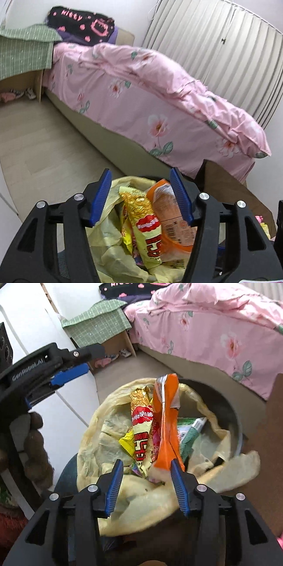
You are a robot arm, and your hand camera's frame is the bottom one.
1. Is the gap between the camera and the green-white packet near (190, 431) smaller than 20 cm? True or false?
false
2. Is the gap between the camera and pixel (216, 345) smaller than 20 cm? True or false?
false
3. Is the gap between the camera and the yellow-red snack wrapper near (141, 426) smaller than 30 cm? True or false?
true
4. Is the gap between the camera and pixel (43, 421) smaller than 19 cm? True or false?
false
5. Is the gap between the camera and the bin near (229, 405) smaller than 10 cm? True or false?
false
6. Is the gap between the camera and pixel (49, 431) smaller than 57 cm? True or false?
true
